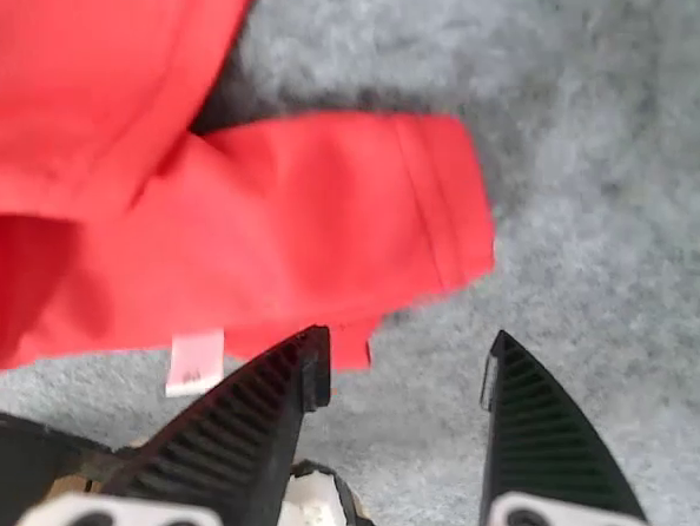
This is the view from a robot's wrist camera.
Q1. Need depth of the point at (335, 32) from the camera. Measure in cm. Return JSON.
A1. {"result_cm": 13.0}

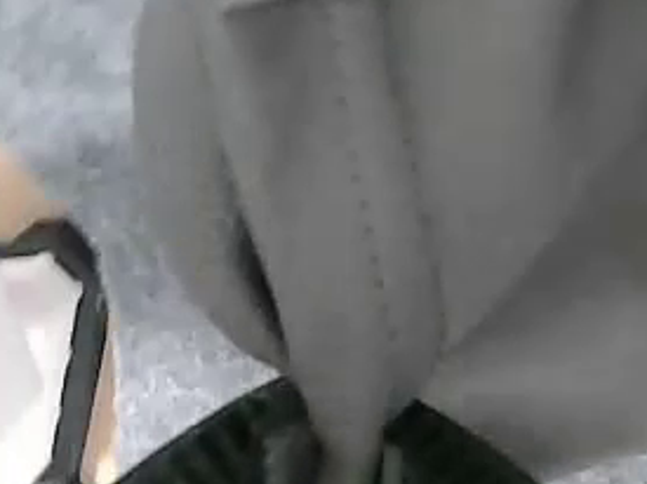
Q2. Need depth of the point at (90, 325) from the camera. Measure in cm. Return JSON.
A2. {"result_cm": 20.5}

